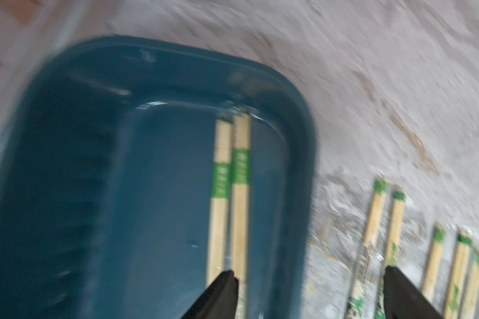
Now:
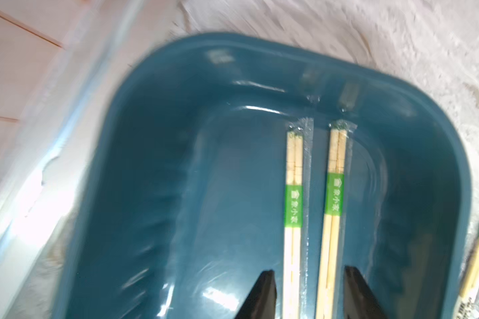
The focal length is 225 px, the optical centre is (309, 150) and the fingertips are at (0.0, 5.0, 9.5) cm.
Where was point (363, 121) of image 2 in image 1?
[264, 106]
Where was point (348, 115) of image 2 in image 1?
[251, 102]
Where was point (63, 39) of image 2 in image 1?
[4, 59]
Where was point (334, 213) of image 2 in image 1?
[241, 182]
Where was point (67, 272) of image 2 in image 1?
out of view
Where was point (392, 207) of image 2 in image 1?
[290, 174]
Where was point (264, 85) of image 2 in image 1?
[175, 80]
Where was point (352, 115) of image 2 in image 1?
[254, 102]
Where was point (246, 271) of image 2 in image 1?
[174, 243]
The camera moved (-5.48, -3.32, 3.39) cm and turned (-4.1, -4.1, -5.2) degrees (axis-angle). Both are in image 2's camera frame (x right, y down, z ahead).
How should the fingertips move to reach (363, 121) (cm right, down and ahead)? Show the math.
Same point in image 1: (264, 106)
Lens distortion: small
With the camera's turn undone = (264, 106) rotated by (4.1, 4.1, 5.2) degrees = (285, 86)
Shift in x = 285 - 363 = -78 px
Pixels from centre = 285 - 309 = -24 px
Depth = (focal length · move right - pixels from centre · move ahead) / shift = (225 · (-5.48) - (-24) · 3.39) / (-78) = (-1233 - (-81.36)) / (-78) = -1151.64 / (-78) = 14.8 cm
Right of the camera = (x - centre x) · depth / focal length = (363 - 309) · 14.8 / 225 = 3.6 cm
Down from the camera = (y - centre y) · depth / focal length = (121 - 150) · 14.8 / 225 = -1.9 cm
Offset = (right, down, depth) - fingertips = (3.6, -1.9, 14.8) - (0.0, 5.0, 9.5) = (3.6, -6.9, 5.3) cm
Between the fingers? no
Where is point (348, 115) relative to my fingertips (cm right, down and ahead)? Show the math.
Same point in image 1: (251, 102)
Lens distortion: small
With the camera's turn undone = (251, 102) rotated by (4.1, 4.1, 5.2) degrees = (272, 81)
Shift in x = 272 - 348 = -76 px
Pixels from centre = 272 - 309 = -37 px
Depth = (focal length · move right - pixels from centre · move ahead) / shift = (225 · (-5.48) - (-37) · 3.39) / (-76) = (-1233 - (-125.43)) / (-76) = -1107.57 / (-76) = 14.6 cm
Right of the camera ≈ 2.5 cm
Down from the camera ≈ -2.1 cm
Offset = (right, down, depth) - fingertips = (2.5, -2.1, 14.6) - (0.0, 5.0, 9.5) = (2.5, -7.1, 5.1) cm
Between the fingers? no
